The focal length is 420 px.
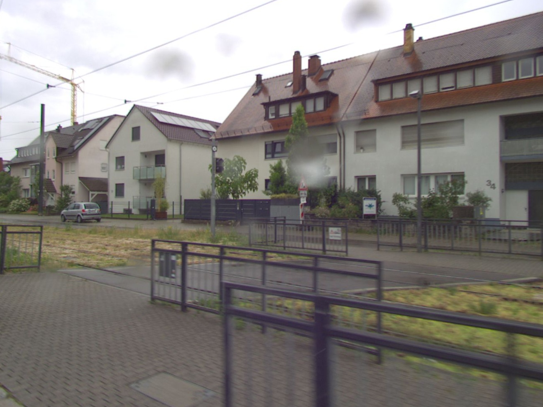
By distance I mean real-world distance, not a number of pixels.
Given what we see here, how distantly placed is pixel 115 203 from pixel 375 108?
29.8 meters

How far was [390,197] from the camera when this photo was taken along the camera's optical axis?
25013 mm

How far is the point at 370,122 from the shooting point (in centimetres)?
2572

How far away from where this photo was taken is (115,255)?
11859 mm

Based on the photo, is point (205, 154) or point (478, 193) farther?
point (205, 154)

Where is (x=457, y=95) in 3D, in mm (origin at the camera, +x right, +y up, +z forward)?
(9857, 5608, 22725)

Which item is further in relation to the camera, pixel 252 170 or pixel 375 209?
pixel 252 170

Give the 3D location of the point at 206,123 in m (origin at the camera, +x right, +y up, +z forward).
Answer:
(-7.65, 9.12, 48.56)

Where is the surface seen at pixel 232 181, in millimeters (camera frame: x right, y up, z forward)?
(-2632, 1426, 27534)

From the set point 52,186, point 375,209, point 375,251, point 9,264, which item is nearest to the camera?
point 9,264

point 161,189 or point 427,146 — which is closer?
point 427,146

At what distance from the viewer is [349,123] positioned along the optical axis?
2655 cm

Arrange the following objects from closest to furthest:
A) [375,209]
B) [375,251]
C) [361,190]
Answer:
[375,251] < [375,209] < [361,190]

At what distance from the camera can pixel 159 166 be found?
41.4m

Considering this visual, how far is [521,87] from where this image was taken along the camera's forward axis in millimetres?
20830

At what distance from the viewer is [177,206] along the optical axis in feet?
130

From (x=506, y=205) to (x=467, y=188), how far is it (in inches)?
88.1

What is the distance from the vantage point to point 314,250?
41.6ft

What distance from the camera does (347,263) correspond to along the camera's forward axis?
11.2 meters

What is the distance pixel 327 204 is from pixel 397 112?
654 cm

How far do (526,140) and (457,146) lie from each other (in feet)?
10.1

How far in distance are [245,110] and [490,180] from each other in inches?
763

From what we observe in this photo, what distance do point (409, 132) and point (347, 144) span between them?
152 inches
